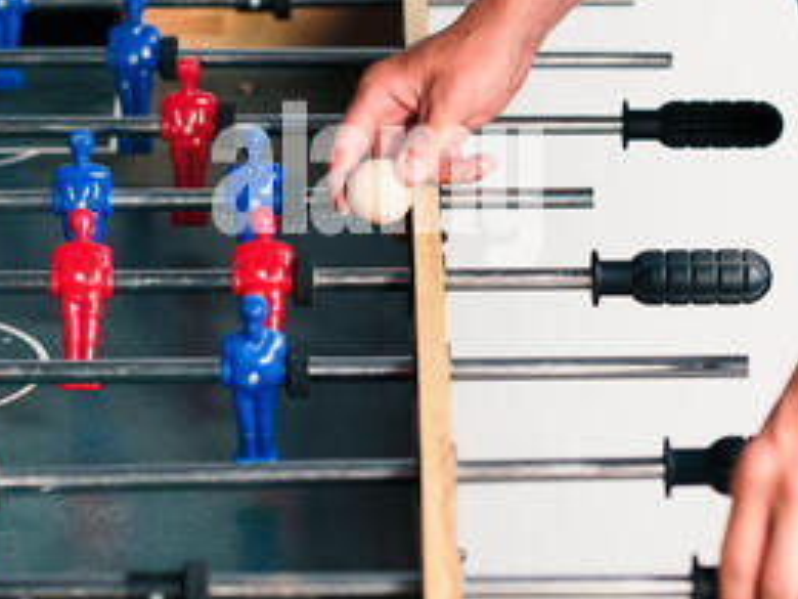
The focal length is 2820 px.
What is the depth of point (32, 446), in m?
1.63
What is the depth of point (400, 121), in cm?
177.8
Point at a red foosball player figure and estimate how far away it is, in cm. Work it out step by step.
Location: (81, 290)
Edges: (81, 388), (84, 207)
Apparent size = sqrt((84 - 81)^2 + (388 - 207)^2) = 181 px
True size ≈ 10.4 cm
Distance from the camera = focal length * true size / apparent size = 2820 * 10.4 / 181 = 162.0 cm
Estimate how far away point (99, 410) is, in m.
1.67
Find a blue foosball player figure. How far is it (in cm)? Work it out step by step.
Location: (256, 379)
Edges: (253, 296), (256, 459)
Apparent size = sqrt((256 - 253)^2 + (459 - 296)^2) = 163 px
True size ≈ 8.8 cm
Distance from the camera = focal length * true size / apparent size = 2820 * 8.8 / 163 = 152.2 cm
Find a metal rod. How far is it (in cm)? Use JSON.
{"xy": [366, 370], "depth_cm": 156.2}
